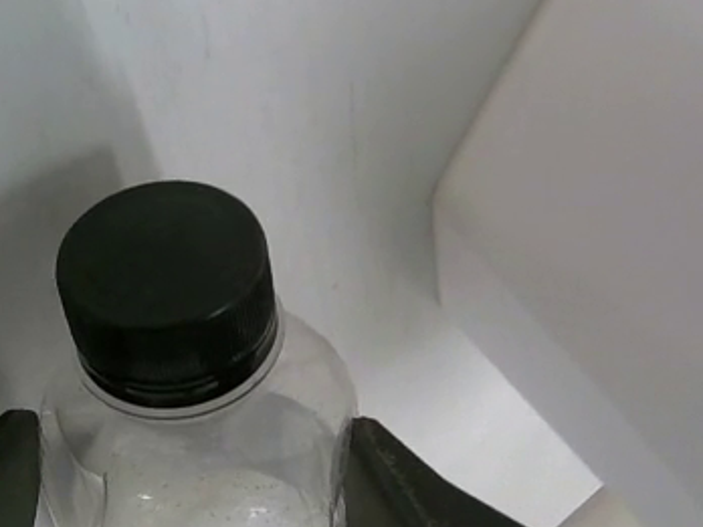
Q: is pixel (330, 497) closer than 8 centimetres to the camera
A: no
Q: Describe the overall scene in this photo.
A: A clear bottle with a dark screw cap is seen from above at the lower left, with dark gripper-like parts on either side of it. The surroundings are plain white or pale grey surfaces, with a large pale block-like shape on the right. Soft shadows fall on the left side.
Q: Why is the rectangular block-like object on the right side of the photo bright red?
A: It isn't red; the block-like object on the right is white or pale grey.
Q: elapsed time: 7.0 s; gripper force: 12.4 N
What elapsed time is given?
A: 7.0 s
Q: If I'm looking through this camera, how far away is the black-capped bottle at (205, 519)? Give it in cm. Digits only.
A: 12.2
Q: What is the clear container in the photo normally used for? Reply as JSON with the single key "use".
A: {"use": "holding liquids"}
